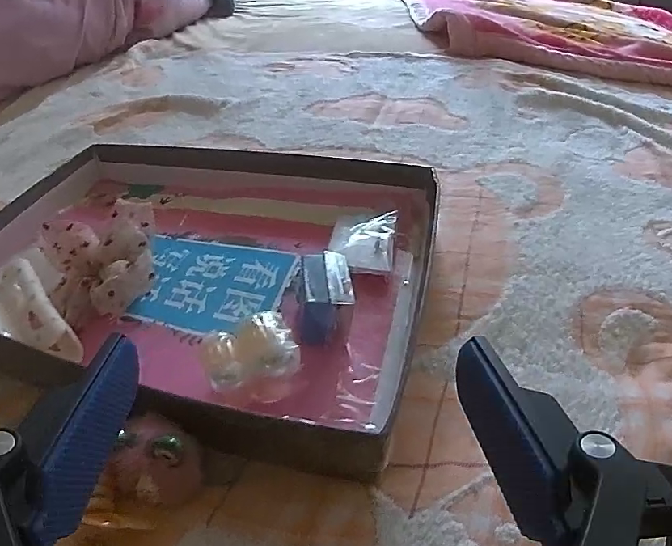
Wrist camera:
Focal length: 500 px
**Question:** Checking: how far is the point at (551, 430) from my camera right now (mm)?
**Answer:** 84 millimetres

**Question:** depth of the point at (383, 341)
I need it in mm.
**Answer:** 265 millimetres

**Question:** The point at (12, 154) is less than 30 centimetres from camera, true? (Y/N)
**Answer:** N

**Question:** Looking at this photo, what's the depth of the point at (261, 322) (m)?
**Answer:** 0.228 metres

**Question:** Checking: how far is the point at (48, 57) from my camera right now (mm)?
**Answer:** 687 millimetres

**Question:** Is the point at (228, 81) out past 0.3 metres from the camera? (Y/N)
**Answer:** Y

